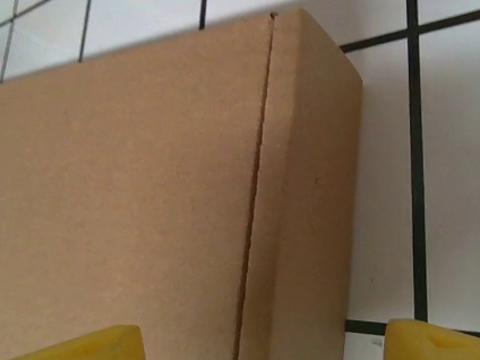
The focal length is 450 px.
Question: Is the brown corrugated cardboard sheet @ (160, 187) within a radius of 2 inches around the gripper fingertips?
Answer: No.

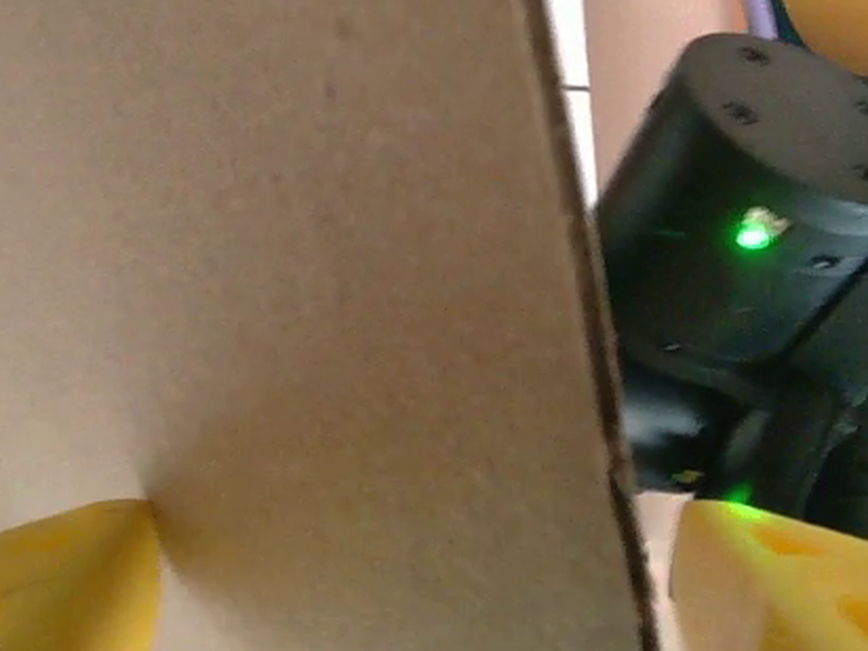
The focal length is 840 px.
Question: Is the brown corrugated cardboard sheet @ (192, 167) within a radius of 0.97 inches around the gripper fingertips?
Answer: No.

